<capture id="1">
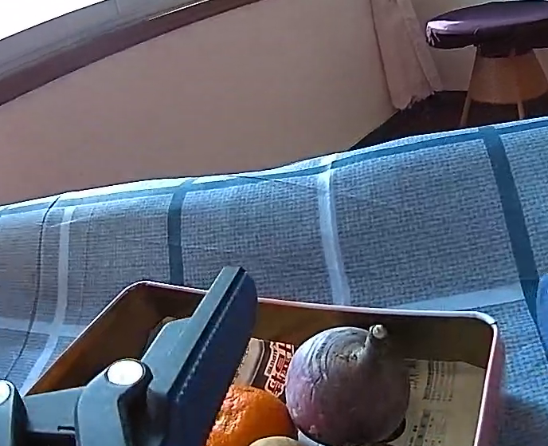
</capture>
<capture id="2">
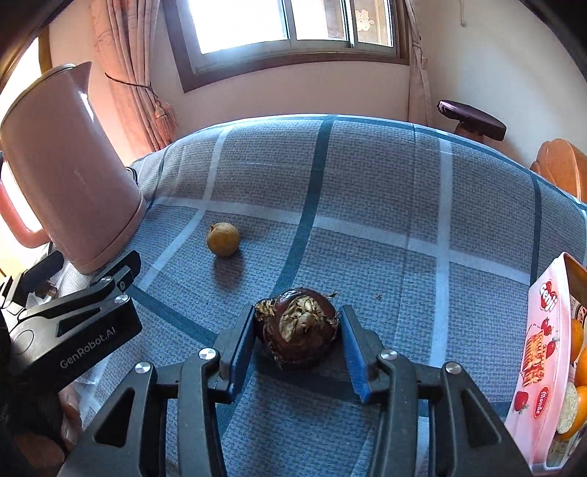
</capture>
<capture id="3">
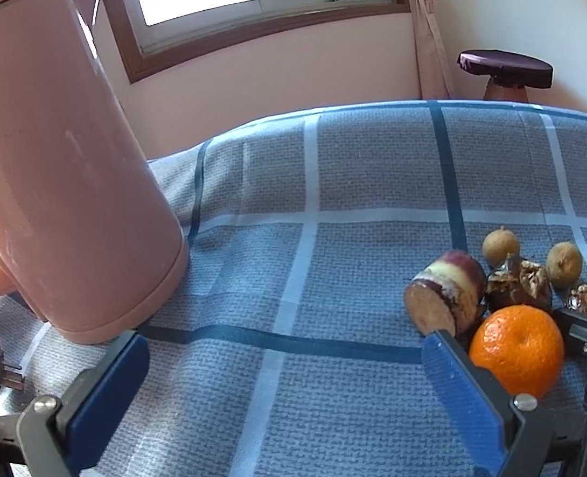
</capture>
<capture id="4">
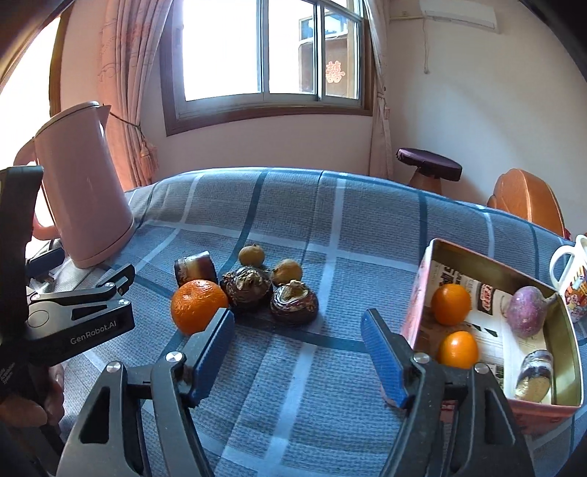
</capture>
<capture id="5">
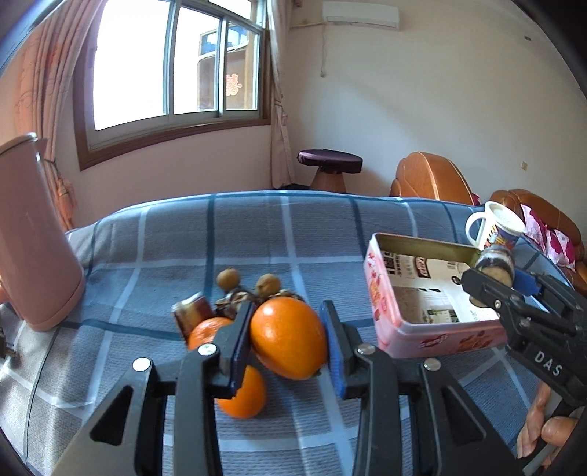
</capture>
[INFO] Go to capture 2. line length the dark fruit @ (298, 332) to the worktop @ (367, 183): 0.12 meters.
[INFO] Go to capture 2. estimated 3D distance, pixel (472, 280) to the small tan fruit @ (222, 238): 0.18 meters.
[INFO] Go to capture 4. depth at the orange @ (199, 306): 0.15 meters.
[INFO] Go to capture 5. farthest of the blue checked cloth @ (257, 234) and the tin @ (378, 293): The blue checked cloth.
